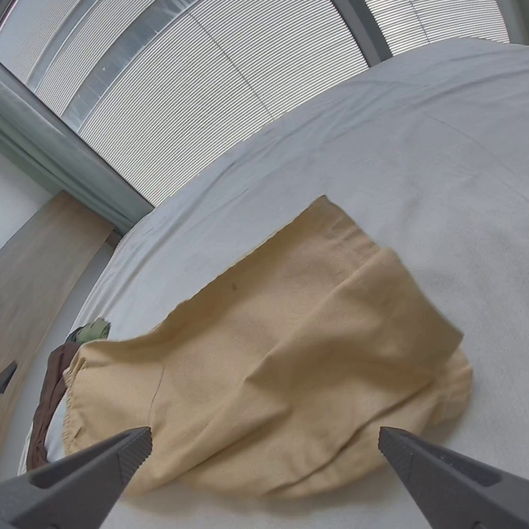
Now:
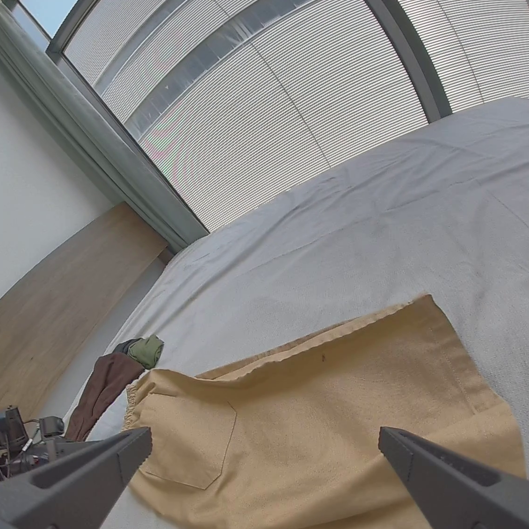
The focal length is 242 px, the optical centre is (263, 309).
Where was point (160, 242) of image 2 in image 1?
[106, 227]
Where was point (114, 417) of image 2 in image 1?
[68, 405]
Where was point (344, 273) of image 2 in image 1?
[272, 212]
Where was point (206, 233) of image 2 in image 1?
[151, 209]
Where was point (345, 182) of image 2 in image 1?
[282, 133]
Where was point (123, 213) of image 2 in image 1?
[63, 202]
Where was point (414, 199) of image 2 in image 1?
[346, 132]
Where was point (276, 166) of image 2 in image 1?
[214, 130]
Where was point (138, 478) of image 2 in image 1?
hidden
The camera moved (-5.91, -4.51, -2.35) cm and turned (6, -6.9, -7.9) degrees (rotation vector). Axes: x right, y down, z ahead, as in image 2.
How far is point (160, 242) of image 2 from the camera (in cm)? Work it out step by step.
Same point in image 1: (106, 227)
Lens distortion: too large to triangulate
Depth by eye ~ 137.7 cm
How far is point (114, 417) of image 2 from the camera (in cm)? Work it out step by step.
Same point in image 1: (68, 405)
Lens distortion: too large to triangulate
Depth by eye ~ 44.2 cm
